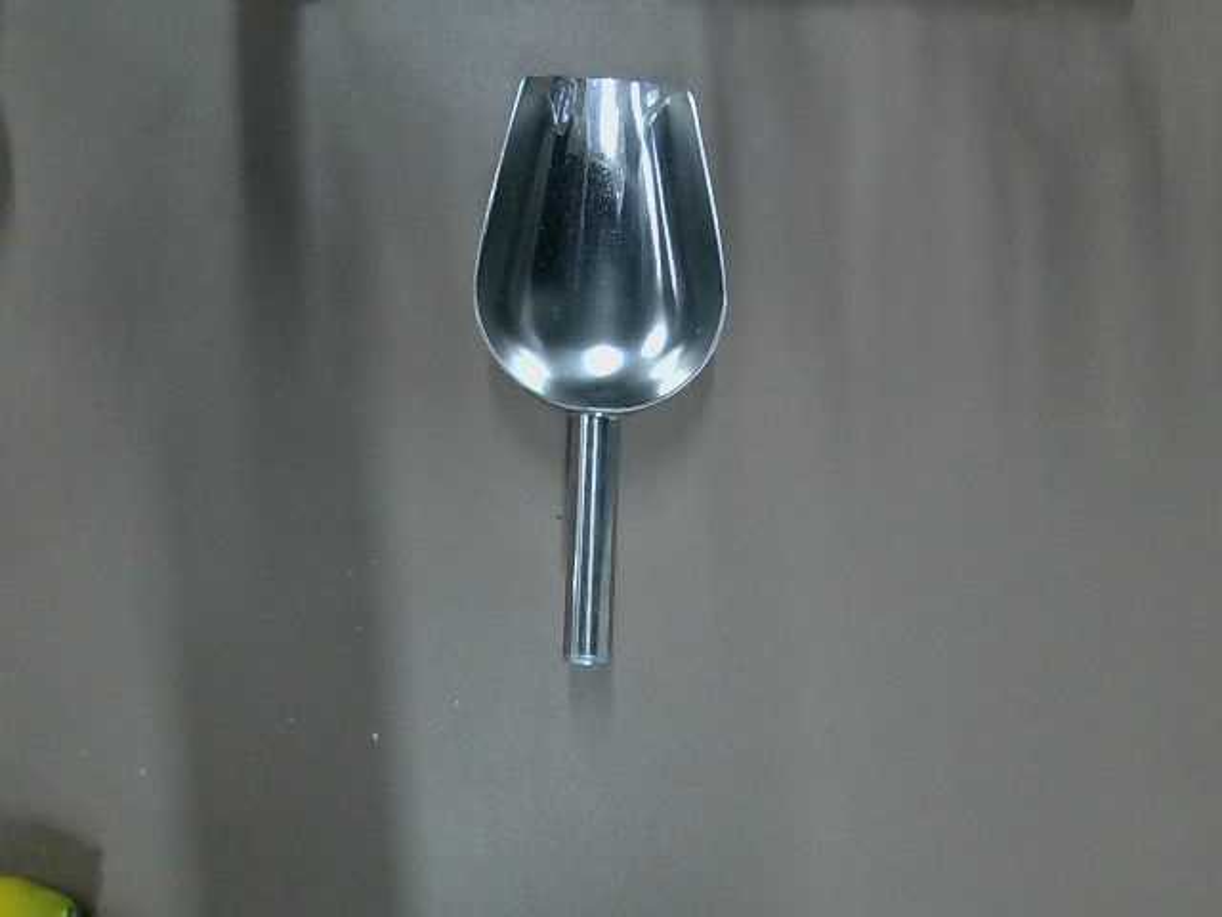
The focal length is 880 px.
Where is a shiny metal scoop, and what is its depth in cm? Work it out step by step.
Position in the image: (600, 285)
Edges: (600, 79), (600, 661)
Apparent size = 661 − 79 = 582 px
Actual size ≈ 22.5 cm
Depth = focal length × actual size / apparent size = 880 × 22.5 / 582 = 34.0 cm
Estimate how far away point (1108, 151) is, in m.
0.39
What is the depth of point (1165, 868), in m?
0.41
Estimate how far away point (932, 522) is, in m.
0.39
